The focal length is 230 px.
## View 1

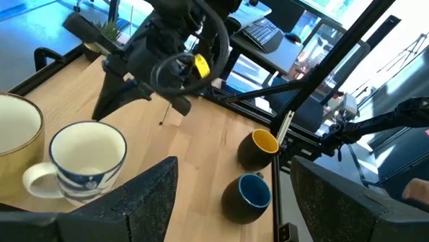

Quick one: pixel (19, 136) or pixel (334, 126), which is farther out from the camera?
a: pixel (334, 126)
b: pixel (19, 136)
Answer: a
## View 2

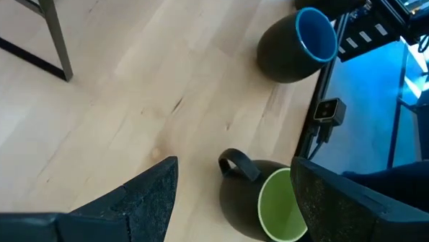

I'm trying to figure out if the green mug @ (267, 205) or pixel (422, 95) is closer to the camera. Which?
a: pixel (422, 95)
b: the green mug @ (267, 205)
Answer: b
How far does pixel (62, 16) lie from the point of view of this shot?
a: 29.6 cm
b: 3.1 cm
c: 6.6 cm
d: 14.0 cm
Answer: a
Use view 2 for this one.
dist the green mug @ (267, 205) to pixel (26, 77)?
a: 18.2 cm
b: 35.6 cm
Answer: b
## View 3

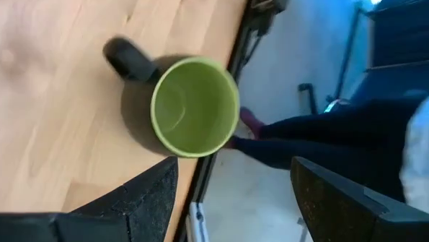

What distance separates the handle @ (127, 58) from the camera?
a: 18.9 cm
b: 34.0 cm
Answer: a
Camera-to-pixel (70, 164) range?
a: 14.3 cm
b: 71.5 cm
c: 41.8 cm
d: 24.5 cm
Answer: d
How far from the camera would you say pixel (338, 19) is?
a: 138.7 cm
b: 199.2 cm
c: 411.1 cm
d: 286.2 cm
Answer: b
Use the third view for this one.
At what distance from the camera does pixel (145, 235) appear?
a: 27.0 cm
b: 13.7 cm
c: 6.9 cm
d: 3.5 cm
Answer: c
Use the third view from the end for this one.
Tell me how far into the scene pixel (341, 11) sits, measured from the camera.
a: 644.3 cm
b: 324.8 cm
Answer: b
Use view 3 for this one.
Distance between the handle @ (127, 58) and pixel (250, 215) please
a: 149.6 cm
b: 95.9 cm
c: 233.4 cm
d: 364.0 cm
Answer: a
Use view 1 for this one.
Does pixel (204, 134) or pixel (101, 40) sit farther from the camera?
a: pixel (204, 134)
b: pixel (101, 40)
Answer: a
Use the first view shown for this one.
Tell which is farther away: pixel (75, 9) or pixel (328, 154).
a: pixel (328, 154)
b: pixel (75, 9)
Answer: b
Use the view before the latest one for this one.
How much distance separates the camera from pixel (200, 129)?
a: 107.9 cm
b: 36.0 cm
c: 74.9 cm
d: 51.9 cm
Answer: b
